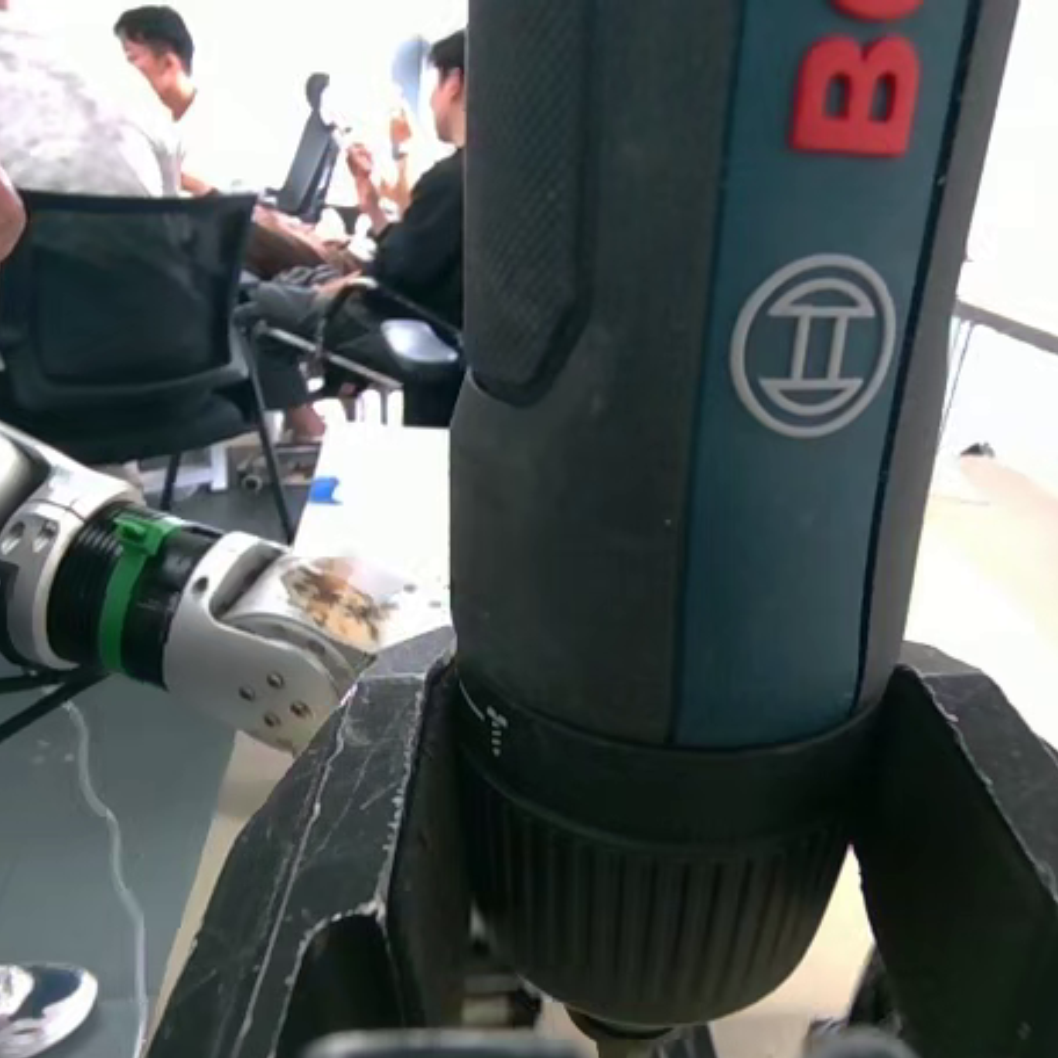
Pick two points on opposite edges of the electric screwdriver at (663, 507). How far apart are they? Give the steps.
Actual size ≈ 3.6 cm
Edge pixels: (453, 498), (919, 519)
Size in pixels = sqrt((919 - 453)^2 + (519 - 498)^2) = 466 px
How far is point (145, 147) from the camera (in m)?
1.457
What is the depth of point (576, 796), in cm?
7.3
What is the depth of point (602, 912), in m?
0.078
